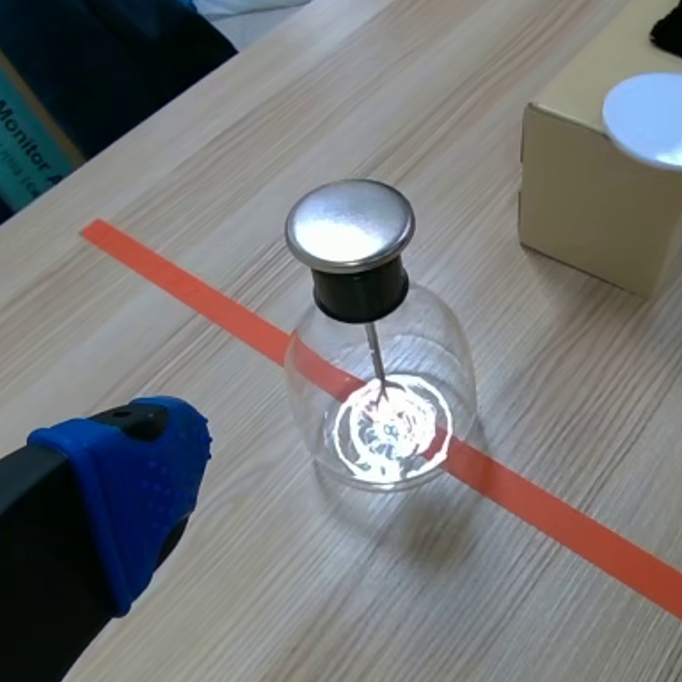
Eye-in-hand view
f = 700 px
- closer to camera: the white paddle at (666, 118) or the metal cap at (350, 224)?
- the metal cap
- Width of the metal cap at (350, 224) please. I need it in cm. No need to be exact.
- approximately 5 centimetres
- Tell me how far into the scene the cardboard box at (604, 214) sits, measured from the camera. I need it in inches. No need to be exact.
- approximately 15 inches
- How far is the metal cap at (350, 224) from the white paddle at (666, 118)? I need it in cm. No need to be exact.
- approximately 19 centimetres
